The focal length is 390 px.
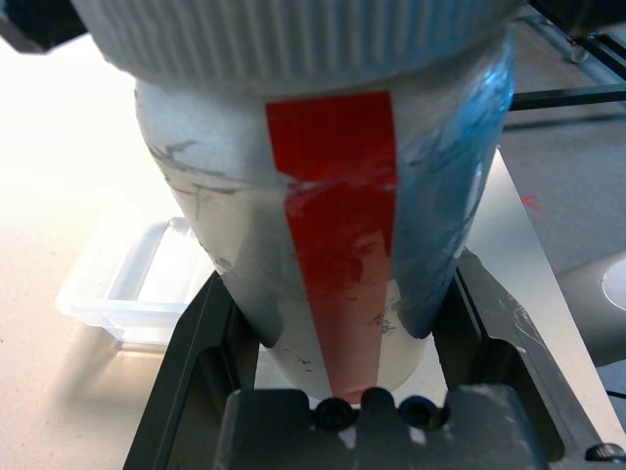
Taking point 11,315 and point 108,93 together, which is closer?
point 11,315

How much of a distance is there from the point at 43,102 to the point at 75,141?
0.253 ft

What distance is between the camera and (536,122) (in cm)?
123.4

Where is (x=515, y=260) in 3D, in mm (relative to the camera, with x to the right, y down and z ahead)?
(123, 14, 235)

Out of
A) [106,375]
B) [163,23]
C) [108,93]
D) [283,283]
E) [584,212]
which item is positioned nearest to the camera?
[163,23]

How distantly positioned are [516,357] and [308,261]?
0.046 meters

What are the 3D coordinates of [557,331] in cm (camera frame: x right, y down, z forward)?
(12.8, 5.0, 20.3)

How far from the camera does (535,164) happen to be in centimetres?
110.4

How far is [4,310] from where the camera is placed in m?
0.209

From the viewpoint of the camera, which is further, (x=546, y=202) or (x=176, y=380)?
(x=546, y=202)

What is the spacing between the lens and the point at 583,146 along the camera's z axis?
1.165 m

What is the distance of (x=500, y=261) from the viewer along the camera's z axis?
0.236 meters

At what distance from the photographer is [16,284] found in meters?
0.219

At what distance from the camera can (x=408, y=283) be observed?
0.070 m

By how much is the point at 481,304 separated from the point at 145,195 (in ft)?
0.808

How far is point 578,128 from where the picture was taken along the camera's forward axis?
47.91 inches

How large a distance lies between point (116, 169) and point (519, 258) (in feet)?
0.939
